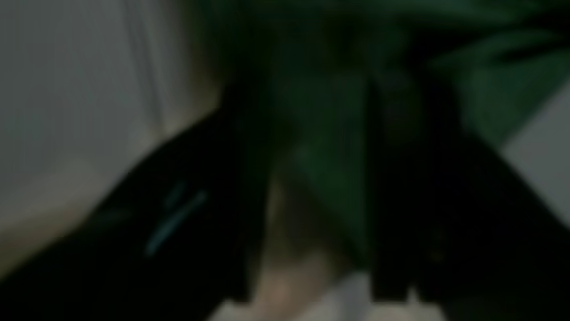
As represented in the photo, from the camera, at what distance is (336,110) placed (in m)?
0.148

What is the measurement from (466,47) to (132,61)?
9.9 cm

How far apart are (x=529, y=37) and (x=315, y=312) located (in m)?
0.114

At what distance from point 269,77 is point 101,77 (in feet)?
0.130

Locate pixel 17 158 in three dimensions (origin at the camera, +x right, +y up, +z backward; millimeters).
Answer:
(-57, 0, -124)

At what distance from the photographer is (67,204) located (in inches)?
5.06

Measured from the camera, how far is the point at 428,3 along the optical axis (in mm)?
159

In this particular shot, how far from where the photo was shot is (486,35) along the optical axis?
0.556 feet

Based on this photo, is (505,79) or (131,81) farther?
(505,79)

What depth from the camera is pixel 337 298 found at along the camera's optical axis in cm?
15.7

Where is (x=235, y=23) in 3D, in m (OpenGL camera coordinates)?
(-0.012, 0.034, -0.137)

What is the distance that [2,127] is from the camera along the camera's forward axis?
0.122 meters

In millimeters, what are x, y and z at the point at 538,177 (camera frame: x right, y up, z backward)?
(89, -6, -185)

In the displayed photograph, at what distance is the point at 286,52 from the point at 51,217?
6.8cm

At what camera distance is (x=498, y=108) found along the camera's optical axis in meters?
0.175

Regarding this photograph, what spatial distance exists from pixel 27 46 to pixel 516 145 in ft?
0.479

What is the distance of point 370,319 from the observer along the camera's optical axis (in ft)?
0.529

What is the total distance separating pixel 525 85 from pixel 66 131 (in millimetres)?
141

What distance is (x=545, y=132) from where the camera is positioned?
0.184m

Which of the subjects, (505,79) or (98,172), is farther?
(505,79)
